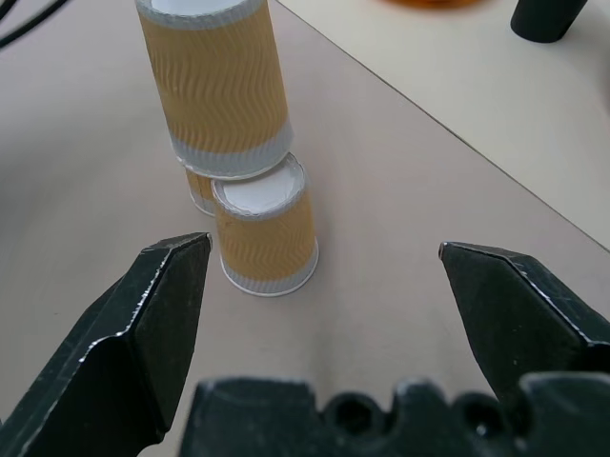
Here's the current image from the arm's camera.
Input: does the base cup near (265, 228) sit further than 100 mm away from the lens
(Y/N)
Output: Y
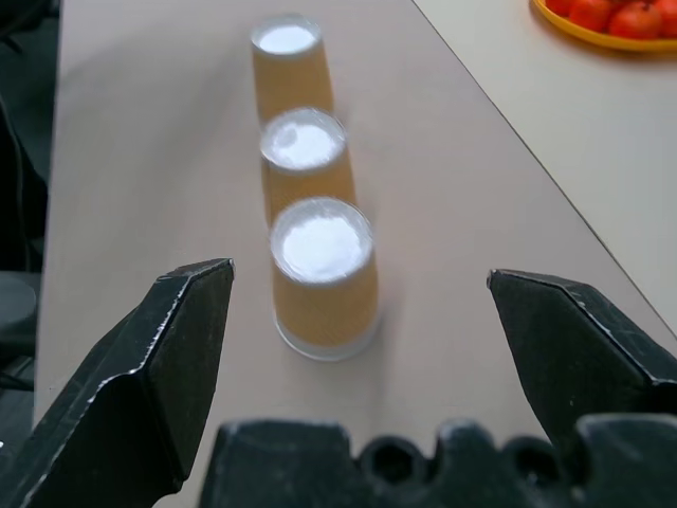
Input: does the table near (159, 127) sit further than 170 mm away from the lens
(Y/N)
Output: Y
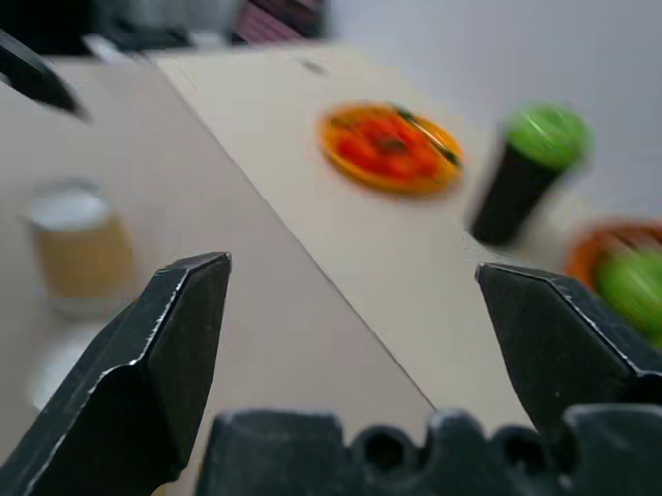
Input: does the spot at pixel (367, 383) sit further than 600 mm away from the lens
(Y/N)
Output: N
